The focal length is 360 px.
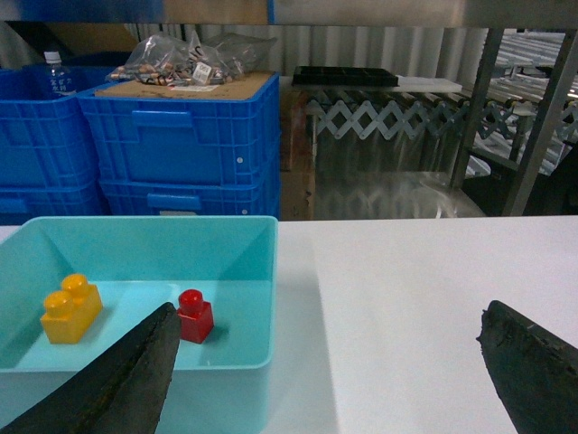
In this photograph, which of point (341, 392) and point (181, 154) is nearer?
point (341, 392)

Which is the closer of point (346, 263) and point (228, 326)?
point (228, 326)

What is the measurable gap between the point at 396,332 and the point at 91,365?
0.414 meters

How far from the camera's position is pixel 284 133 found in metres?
1.063

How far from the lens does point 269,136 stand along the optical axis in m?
0.783

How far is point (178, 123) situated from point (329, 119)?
993 mm

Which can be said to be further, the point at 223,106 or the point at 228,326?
the point at 223,106

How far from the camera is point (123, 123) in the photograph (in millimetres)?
639

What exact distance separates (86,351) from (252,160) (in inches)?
15.92

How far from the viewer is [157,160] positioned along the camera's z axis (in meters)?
0.671

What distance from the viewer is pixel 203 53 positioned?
80.8cm

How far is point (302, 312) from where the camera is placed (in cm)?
46.1

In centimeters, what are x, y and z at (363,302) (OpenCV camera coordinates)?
(9.3, 10.2, 48.6)

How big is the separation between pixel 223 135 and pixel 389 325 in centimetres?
41.7

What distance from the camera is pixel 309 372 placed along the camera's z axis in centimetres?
38.6

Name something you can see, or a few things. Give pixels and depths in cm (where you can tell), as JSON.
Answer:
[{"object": "red block", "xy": [194, 315], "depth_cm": 39.3}, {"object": "shelf", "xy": [406, 12]}, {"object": "blue box", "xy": [227, 393]}]

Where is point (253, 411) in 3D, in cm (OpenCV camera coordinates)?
(-3.4, 15.4, 30.0)

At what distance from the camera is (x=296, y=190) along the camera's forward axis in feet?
3.720
